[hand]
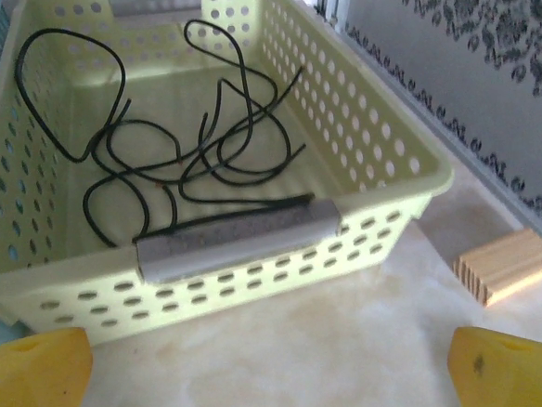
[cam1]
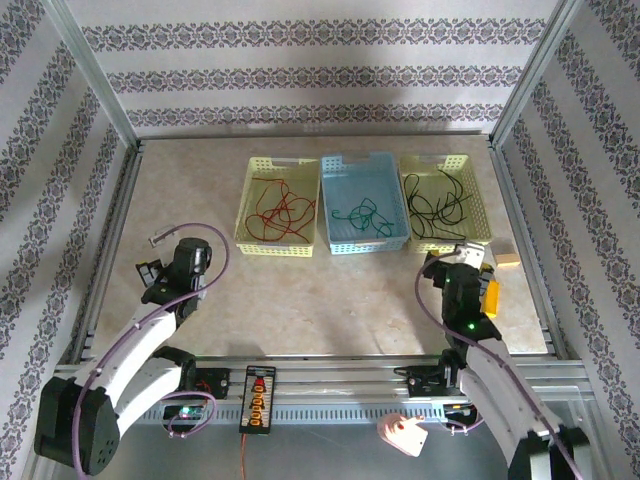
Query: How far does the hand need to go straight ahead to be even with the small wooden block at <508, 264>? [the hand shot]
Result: That'd be 0.113 metres.
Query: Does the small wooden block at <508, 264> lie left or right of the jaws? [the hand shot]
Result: The small wooden block at <508, 264>? right.
